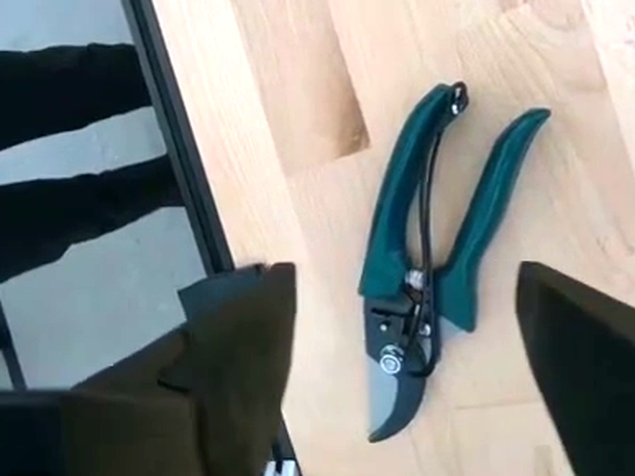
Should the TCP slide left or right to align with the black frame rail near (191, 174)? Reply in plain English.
To center on the black frame rail near (191, 174), the arm must translate left.
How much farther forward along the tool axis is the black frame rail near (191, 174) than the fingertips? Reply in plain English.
The axial distance from the jaws to the black frame rail near (191, 174) is 6.5 in.
